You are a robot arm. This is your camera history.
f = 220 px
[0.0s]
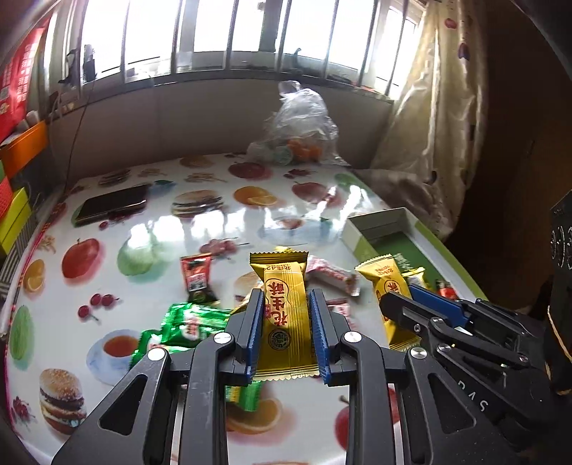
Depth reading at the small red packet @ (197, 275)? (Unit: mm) 232 mm
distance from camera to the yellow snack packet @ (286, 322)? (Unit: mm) 108 mm
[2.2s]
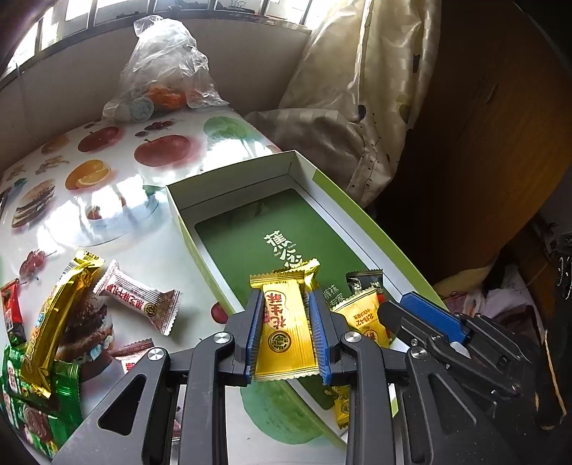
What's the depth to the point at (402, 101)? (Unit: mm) 407 mm
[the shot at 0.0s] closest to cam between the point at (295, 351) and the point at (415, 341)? the point at (295, 351)
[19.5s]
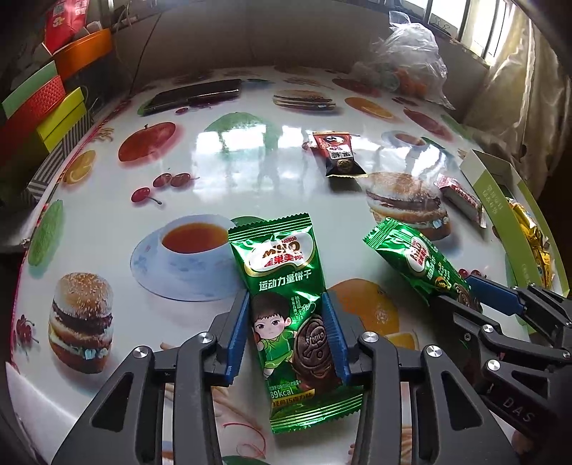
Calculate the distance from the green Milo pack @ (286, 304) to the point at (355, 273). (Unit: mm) 56 mm
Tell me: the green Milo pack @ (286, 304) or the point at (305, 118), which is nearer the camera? the green Milo pack @ (286, 304)
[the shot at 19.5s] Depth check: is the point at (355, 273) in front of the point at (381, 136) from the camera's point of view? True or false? true
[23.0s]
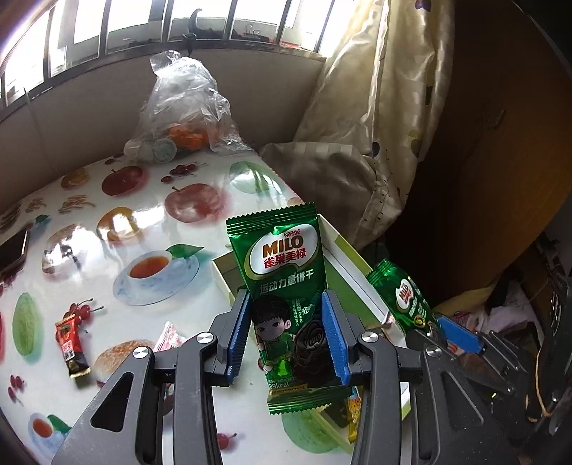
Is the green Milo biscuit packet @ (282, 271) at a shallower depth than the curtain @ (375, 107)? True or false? true
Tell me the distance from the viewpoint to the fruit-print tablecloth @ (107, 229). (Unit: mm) 231 mm
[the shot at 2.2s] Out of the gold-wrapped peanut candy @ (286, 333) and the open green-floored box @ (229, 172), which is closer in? the gold-wrapped peanut candy
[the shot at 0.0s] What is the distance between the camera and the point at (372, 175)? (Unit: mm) 667 mm
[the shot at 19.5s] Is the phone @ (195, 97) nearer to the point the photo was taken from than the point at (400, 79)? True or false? true
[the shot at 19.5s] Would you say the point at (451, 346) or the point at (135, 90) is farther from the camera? the point at (135, 90)
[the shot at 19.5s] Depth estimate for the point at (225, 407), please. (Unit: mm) 95 mm
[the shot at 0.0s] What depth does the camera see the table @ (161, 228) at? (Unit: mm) 299 mm
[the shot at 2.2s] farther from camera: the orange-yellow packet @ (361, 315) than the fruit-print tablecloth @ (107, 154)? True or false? false
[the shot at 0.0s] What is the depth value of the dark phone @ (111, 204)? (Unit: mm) 313 mm
